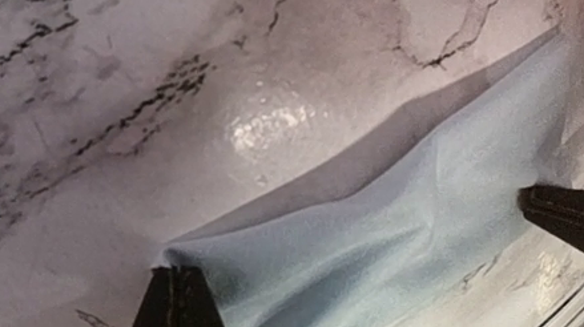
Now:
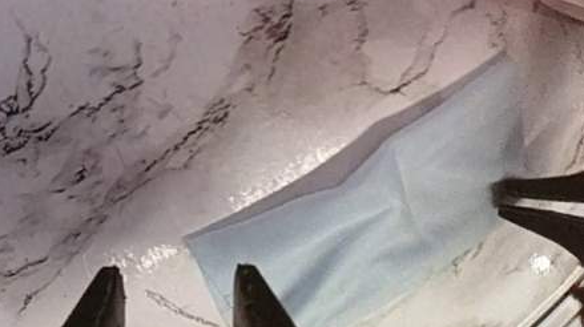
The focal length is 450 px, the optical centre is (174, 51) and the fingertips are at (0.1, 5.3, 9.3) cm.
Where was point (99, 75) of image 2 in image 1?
[11, 7]
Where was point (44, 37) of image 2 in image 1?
out of view
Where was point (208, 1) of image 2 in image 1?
out of view
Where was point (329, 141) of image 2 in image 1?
[344, 127]
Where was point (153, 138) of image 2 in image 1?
[89, 108]
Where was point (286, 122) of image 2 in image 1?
[288, 96]
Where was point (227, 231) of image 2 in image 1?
[195, 248]
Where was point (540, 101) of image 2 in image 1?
out of view
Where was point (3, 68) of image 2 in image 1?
out of view
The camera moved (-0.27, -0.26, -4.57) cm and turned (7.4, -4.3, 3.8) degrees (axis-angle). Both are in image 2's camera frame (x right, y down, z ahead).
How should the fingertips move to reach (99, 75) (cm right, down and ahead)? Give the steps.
In image 1: (11, 7)
Lens distortion: small
With the camera's turn undone = (11, 7) rotated by (-7.4, 4.3, -3.8) degrees = (48, 75)
Disparity in x = 48 - 99 = -51 px
Pixels from centre = 48 - 174 = -126 px
Depth = (focal length · move right - pixels from centre · move ahead) / disparity = (450 · (-0.27) - (-126) · (-4.57)) / (-51) = (-121.5 - 575.82) / (-51) = -697.32 / (-51) = 13.7 cm
Right of the camera = (x - centre x) · depth / focal length = (99 - 174) · 13.7 / 450 = -2.3 cm
Down from the camera = (y - centre y) · depth / focal length = (75 - 51) · 13.7 / 450 = 0.7 cm
From the fingertips = (right, down, depth) - fingertips = (-2.3, 0.7, 13.7) - (0.1, 5.3, 9.3) = (-2.4, -4.6, 4.4) cm
Is that point where the fingertips would close? no
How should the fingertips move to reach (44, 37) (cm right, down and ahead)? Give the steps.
In image 1: out of view, so can't triangulate
Estimated depth ≈ 12.7 cm
Right of the camera = (x - centre x) · depth / focal length = (44 - 174) · 12.7 / 450 = -3.7 cm
Down from the camera = (y - centre y) · depth / focal length = (37 - 51) · 12.7 / 450 = -0.4 cm
From the fingertips = (right, down, depth) - fingertips = (-3.7, -0.4, 12.7) - (0.1, 5.3, 9.3) = (-3.8, -5.7, 3.4) cm
Is that point where the fingertips would close? no
